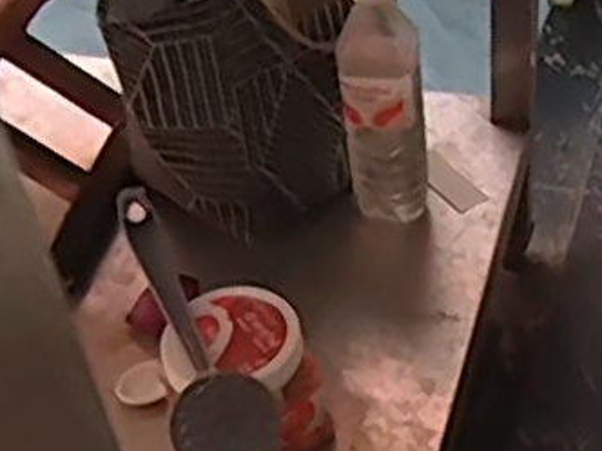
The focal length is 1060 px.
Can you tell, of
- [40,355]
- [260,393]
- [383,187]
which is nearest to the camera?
[40,355]

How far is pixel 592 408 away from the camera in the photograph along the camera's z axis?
921 millimetres

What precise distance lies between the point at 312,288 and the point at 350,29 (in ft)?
0.70

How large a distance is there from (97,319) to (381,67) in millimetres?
310

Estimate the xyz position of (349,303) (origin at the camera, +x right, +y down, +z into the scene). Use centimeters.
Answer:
(3.9, 6.3, 86.8)

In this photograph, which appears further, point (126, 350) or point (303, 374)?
point (126, 350)

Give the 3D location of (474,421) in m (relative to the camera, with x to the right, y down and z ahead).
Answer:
(0.152, 0.171, 0.927)

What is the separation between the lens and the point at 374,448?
0.74 metres

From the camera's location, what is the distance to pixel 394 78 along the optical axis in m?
0.81

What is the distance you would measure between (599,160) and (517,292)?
19.7 centimetres

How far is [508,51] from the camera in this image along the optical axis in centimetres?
96.3

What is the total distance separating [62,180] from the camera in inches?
37.60

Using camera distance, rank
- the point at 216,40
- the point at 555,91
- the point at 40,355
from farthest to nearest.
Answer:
the point at 555,91 > the point at 216,40 > the point at 40,355

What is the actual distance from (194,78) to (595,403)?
44.9cm

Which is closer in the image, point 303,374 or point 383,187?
point 303,374

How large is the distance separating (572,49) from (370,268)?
72.6cm

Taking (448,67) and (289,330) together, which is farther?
(448,67)

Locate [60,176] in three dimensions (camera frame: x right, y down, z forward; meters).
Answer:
(-0.212, -0.044, 0.952)

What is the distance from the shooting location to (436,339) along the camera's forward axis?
81.3 centimetres

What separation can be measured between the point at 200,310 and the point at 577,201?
0.58 metres

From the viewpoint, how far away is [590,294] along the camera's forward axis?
102.5 cm

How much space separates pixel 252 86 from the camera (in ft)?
2.72

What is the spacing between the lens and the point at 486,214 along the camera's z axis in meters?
0.91
